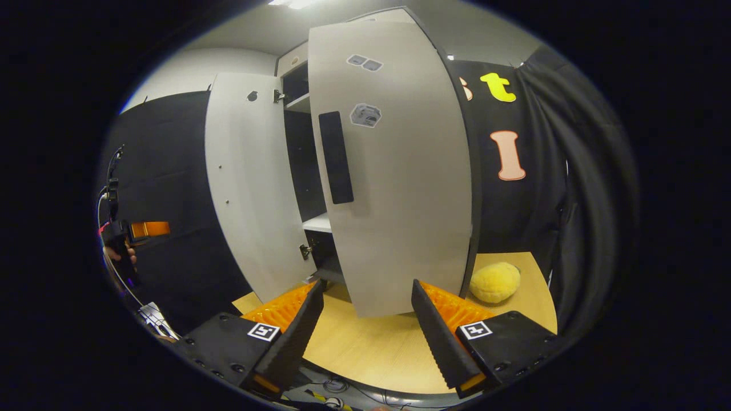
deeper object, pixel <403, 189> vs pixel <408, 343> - Pixel <408, 343>.
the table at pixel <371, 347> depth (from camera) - 0.359 m.
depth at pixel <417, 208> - 0.299 m.
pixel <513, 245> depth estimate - 0.812 m.
